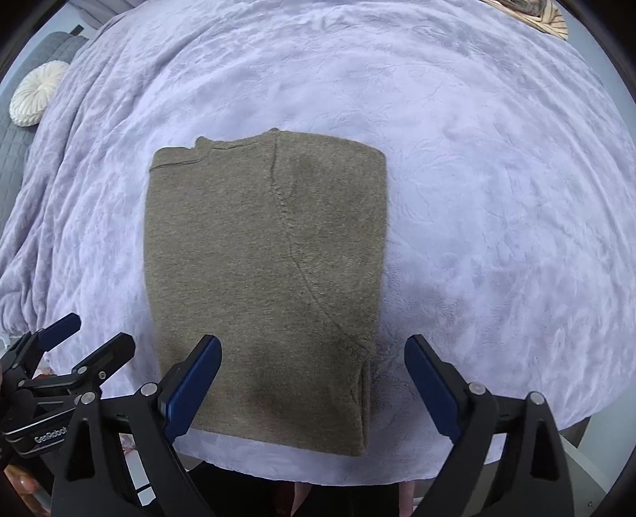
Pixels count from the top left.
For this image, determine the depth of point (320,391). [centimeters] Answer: 16.5
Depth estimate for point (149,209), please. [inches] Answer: 8.0
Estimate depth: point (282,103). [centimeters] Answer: 21.1
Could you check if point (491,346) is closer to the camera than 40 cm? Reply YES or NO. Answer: YES
